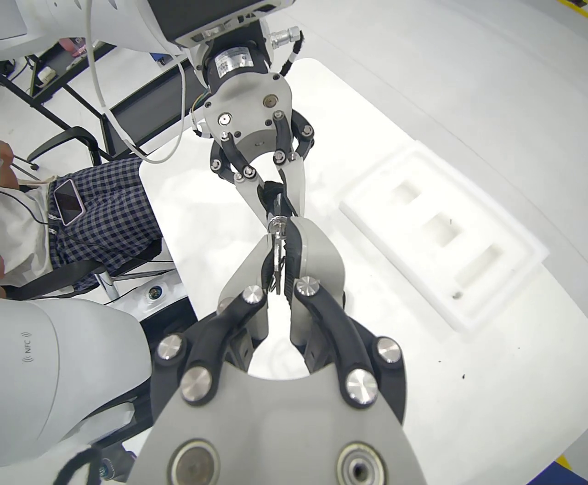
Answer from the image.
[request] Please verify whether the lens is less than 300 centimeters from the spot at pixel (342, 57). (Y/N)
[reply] Y
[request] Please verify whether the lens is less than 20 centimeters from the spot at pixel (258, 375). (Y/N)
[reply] N
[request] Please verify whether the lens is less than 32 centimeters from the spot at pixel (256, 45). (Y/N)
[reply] Y
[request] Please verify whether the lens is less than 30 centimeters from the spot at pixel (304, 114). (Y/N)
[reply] N
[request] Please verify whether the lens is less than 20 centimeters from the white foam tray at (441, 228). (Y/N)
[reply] N
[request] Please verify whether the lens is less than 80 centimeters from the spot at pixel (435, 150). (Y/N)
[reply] N
